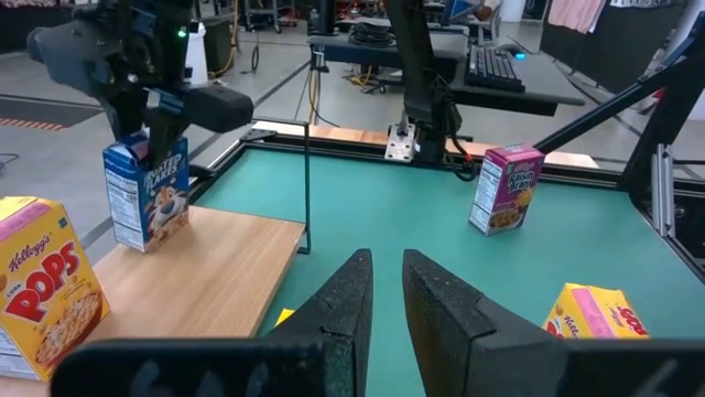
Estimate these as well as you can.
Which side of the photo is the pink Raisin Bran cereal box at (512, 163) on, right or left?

right

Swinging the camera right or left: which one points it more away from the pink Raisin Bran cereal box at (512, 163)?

left

